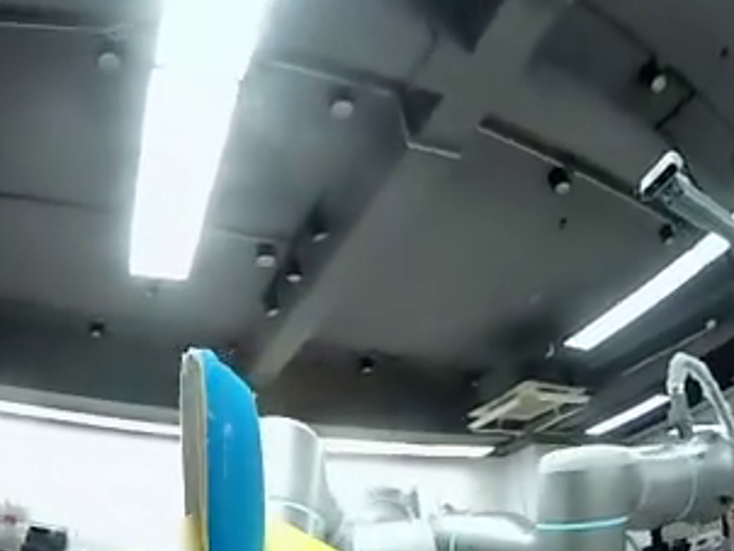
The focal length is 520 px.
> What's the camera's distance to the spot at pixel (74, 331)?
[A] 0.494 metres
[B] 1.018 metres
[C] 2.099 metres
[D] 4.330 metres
D
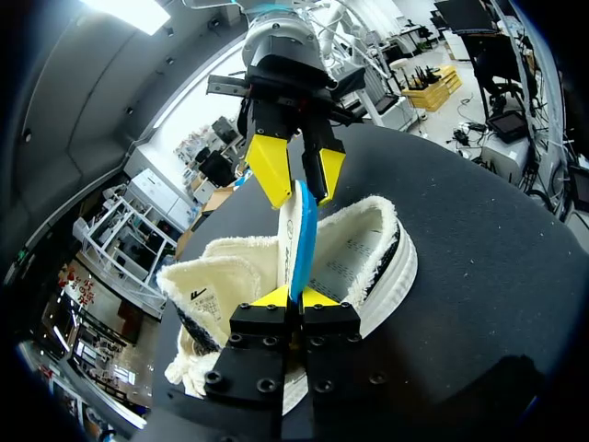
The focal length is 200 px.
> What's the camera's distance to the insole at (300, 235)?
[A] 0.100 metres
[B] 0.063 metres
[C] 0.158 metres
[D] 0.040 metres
A
